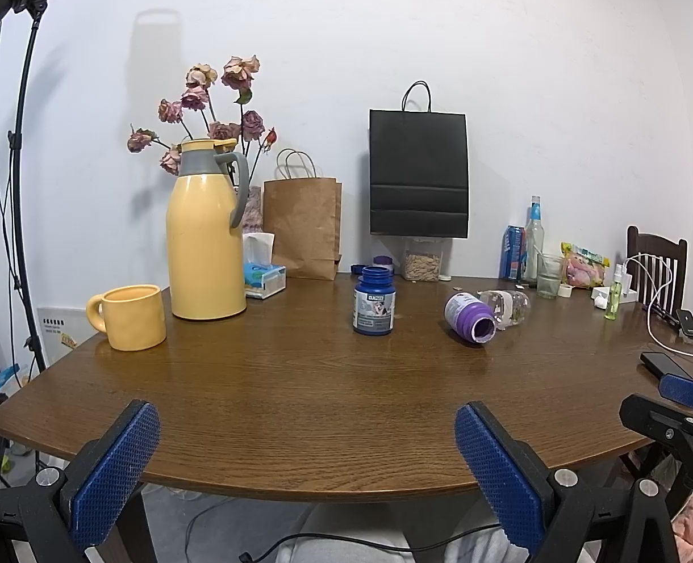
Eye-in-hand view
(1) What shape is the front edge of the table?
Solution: Gently curved outward
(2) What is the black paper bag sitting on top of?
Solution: The black paper bag is on top of a clear container.
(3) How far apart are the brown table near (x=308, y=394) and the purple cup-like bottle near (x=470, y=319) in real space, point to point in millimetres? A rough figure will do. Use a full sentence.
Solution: The distance from the brown table near (x=308, y=394) to the purple cup-like bottle near (x=470, y=319) is 271 millimeters.
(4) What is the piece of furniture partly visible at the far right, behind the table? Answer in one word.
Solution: Chair
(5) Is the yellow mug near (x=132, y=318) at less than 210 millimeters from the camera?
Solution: no
